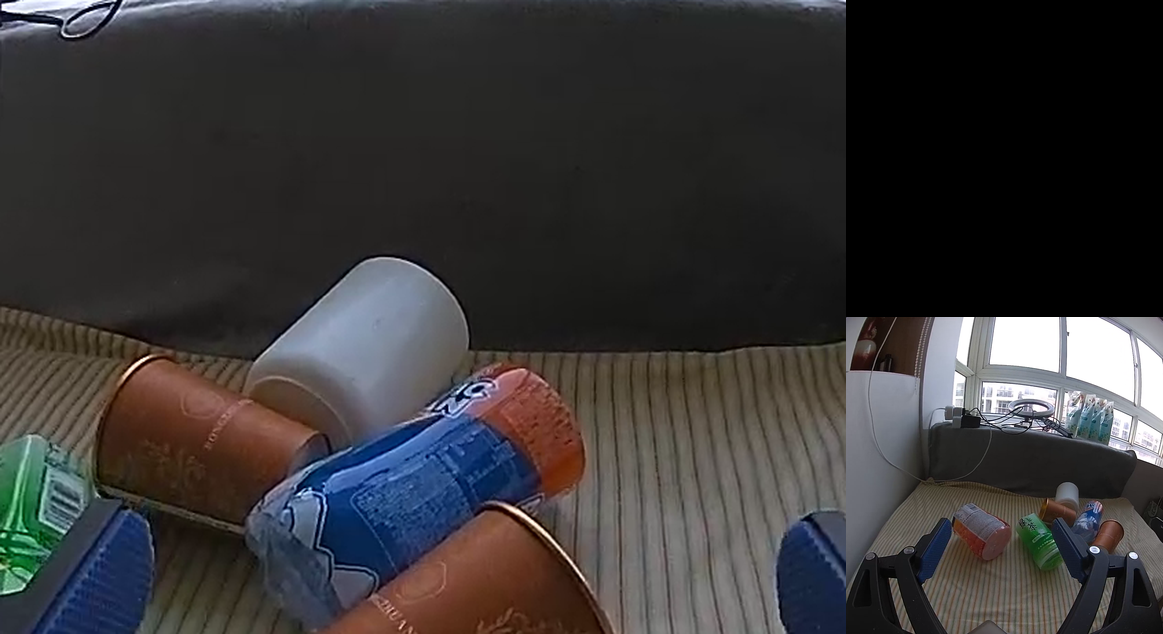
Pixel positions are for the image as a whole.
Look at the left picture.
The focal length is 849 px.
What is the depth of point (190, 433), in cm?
32.1
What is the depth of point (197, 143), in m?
0.476
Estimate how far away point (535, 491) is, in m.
0.315
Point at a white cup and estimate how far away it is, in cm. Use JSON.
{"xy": [364, 338], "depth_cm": 36.4}
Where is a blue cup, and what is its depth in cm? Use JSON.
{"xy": [411, 483], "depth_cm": 28.6}
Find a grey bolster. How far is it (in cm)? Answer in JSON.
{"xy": [426, 160], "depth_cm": 46.7}
